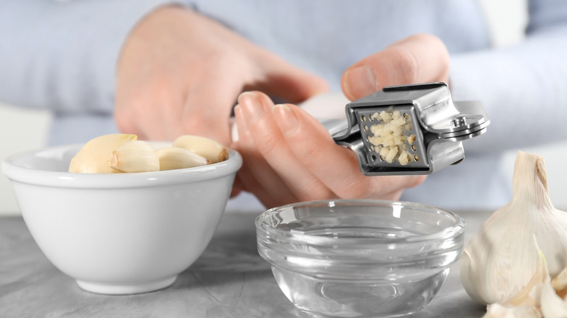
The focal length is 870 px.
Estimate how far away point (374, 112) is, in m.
0.359
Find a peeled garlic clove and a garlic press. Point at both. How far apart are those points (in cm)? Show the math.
Peeled garlic clove: pixel (98, 154), depth ~ 36.4 cm
Garlic press: pixel (409, 128), depth ~ 35.5 cm
Difference across the image ~ 12.9 cm
Depth difference = 36.4 - 35.5 = 0.9 cm
Straight-line distance = sqrt(difference across the image**2 + depth difference**2) = sqrt(12.9**2 + 0.9**2) = 12.9 cm
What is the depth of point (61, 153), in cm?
40.9
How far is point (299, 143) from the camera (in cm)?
40.7
